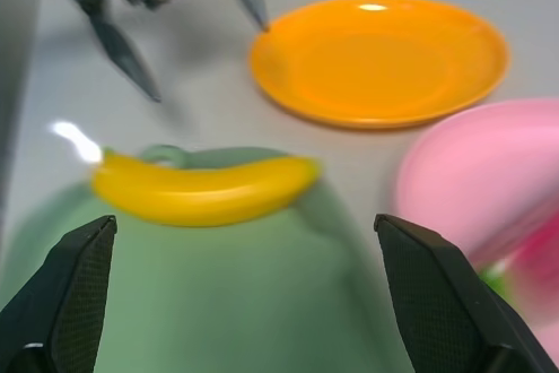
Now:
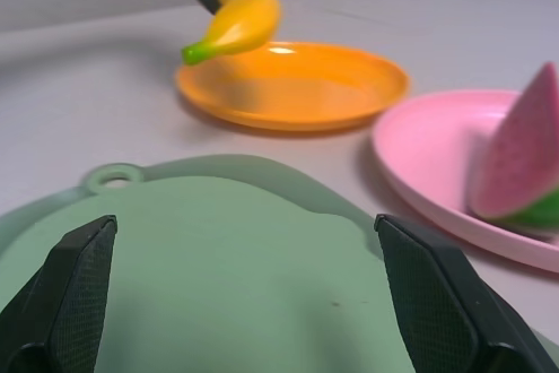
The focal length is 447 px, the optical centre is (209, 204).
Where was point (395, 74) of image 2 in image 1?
[495, 49]
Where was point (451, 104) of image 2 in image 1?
[533, 107]
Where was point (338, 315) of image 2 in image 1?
[268, 336]
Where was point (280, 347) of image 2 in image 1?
[209, 351]
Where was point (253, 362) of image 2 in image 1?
[184, 357]
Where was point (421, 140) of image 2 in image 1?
[466, 154]
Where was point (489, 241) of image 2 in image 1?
hidden
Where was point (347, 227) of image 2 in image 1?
[327, 248]
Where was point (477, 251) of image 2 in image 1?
hidden
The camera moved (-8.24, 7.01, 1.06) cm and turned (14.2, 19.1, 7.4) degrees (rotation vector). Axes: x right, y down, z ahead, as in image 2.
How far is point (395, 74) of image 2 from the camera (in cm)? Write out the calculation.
Match in image 1: (495, 49)
Lens distortion: small
Corrected for the turn = (495, 49) rotated by (-14.2, -19.1, -7.4) degrees = (296, 157)
Shift in x = 296 - 395 = -99 px
Pixels from centre = 296 - 209 = 87 px
Depth = (focal length · move right - pixels from centre · move ahead) / shift = (447 · (-8.24) - 87 · 1.06) / (-99) = (-3683.28 - 92.22) / (-99) = -3775.5 / (-99) = 38.1 cm
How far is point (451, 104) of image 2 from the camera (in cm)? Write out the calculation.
Match in image 1: (533, 107)
Lens distortion: small
Corrected for the turn = (533, 107) rotated by (-14.2, -19.1, -7.4) degrees = (333, 201)
Shift in x = 333 - 451 = -118 px
Pixels from centre = 333 - 209 = 124 px
Depth = (focal length · move right - pixels from centre · move ahead) / shift = (447 · (-8.24) - 124 · 1.06) / (-118) = (-3683.28 - 131.44) / (-118) = -3814.72 / (-118) = 32.3 cm
